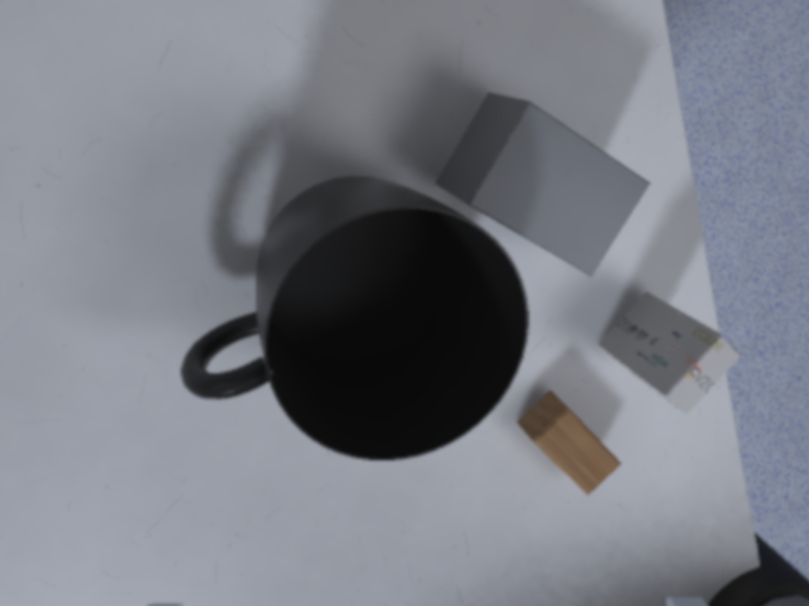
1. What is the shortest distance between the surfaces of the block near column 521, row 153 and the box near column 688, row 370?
roughly 60 mm
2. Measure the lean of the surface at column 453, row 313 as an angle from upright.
roughly 5°
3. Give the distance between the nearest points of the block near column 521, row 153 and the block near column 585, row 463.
roughly 76 mm
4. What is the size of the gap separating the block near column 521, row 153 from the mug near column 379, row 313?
roughly 6 mm
